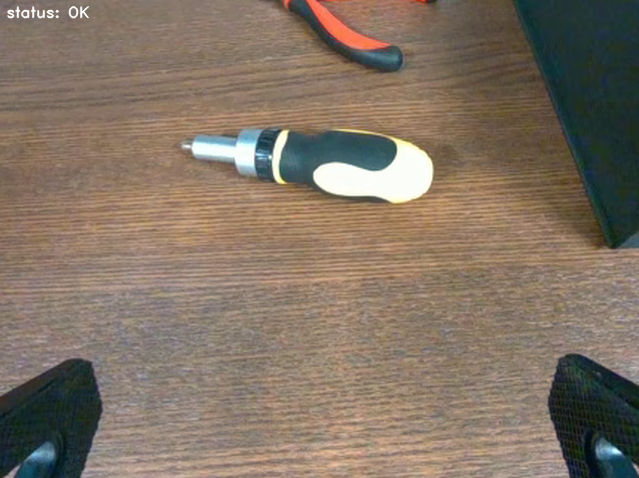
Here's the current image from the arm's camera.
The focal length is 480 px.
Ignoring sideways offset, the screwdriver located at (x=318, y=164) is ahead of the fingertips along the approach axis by 12.0 cm.
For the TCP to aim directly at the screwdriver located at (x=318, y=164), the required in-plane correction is 0.4 cm left and 0.2 cm up.
